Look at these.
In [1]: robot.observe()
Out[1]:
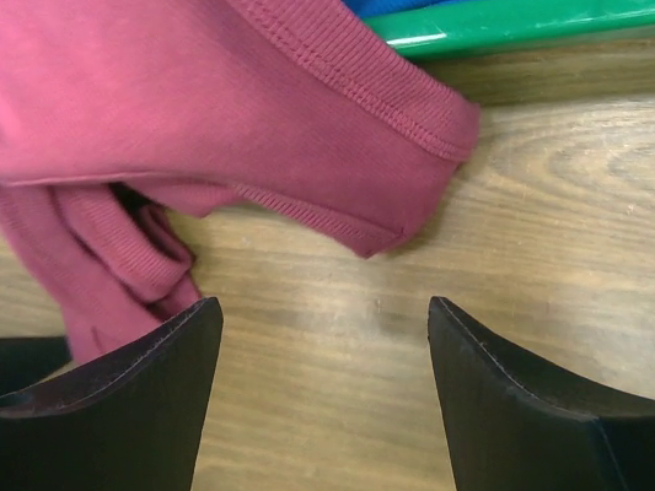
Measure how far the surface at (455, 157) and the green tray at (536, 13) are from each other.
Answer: 0.048 m.
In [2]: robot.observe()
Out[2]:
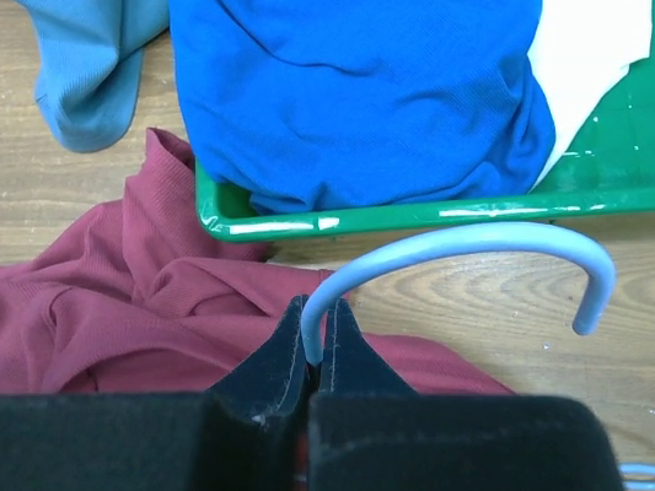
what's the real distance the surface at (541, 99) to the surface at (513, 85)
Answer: 0.024 m.
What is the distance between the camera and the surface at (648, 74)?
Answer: 0.278 m.
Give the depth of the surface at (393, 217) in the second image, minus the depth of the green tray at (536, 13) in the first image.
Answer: 0.112 m.
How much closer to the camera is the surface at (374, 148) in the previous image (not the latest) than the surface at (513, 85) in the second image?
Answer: 0.110 m.
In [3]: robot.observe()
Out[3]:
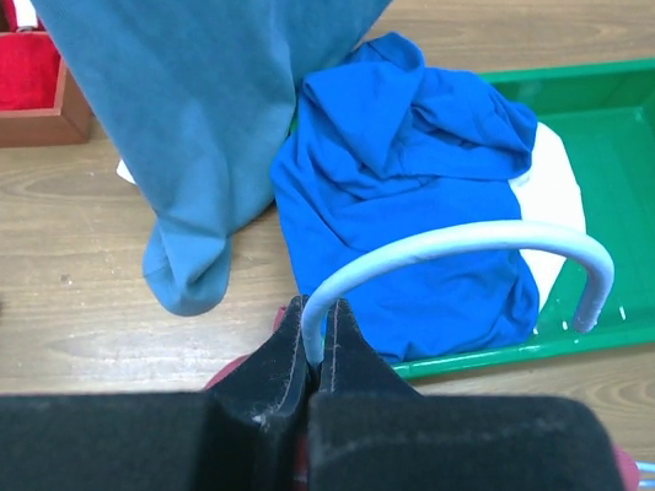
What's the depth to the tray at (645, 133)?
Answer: 0.469 m.
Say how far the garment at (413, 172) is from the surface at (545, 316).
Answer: 0.170 m.
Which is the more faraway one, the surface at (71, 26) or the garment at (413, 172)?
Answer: The garment at (413, 172).
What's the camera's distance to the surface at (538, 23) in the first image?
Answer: 0.116 m.
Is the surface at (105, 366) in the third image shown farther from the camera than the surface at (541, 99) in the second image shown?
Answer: Yes.
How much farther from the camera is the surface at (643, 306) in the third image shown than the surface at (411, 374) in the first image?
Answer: 0.212 m.
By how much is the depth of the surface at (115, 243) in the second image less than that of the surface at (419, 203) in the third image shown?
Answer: 0.107 m.
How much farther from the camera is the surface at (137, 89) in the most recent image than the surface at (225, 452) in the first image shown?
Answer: 0.060 m.
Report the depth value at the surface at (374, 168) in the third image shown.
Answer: 0.390 m.
